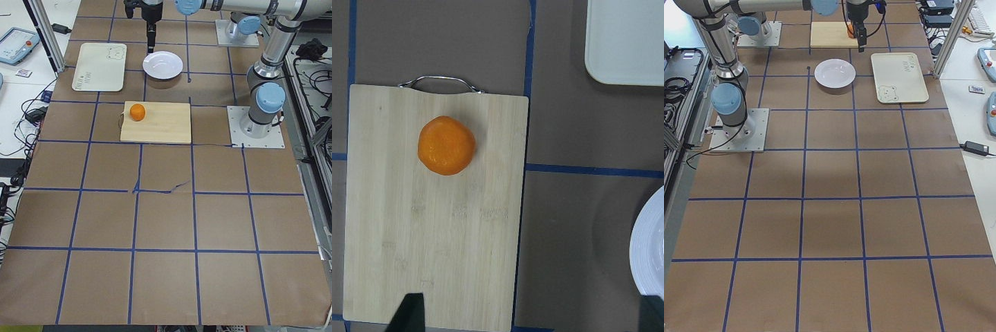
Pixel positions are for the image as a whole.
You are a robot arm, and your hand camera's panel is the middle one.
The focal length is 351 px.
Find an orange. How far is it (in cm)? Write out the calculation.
Position in the image: (446, 145)
Edge pixels: (425, 125), (466, 166)
Span in the image = sqrt((466 - 425)^2 + (166 - 125)^2) = 58 px
Physical span ≈ 7.0 cm
Depth = focal length * physical span / span in the image = 351 * 7.0 / 58 = 42.4 cm
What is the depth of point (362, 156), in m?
0.490
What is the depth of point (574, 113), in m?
0.485
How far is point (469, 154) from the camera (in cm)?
43.7
